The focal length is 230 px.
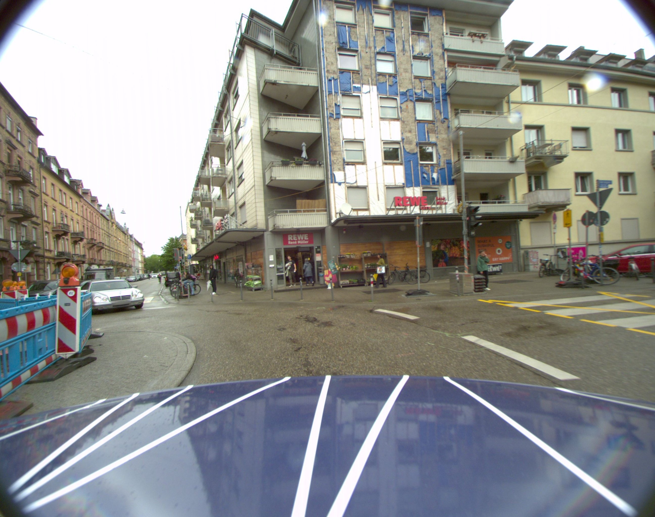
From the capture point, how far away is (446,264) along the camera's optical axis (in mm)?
14222

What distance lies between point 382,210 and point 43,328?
523 inches

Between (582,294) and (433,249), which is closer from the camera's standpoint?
(582,294)

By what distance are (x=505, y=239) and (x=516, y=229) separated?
109 cm

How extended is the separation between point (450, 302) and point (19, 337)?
31.8 feet

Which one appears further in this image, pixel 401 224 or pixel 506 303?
pixel 401 224

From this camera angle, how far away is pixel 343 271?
12.6 m

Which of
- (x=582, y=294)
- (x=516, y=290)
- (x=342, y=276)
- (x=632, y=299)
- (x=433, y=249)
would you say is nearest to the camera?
(x=632, y=299)

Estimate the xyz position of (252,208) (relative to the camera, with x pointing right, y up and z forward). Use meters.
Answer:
(-4.51, 3.13, 13.59)

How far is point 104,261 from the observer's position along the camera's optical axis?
156ft

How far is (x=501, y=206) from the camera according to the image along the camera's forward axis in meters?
13.9

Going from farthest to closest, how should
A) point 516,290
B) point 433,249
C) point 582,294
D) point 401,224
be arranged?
1. point 433,249
2. point 401,224
3. point 516,290
4. point 582,294

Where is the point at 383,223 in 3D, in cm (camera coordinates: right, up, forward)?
(277, 192, 1171)

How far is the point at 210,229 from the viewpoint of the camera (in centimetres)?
2667

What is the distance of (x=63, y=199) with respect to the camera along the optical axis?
3224cm

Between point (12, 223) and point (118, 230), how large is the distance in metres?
56.0

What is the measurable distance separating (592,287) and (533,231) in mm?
7671

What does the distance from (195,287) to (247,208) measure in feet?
20.5

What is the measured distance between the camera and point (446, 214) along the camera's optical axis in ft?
40.4

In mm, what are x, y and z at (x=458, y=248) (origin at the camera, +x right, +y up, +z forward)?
(8151, 789, 14445)

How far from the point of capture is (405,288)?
466 inches

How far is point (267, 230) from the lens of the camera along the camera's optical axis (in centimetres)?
1354

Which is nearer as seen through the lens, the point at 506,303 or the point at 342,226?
the point at 506,303
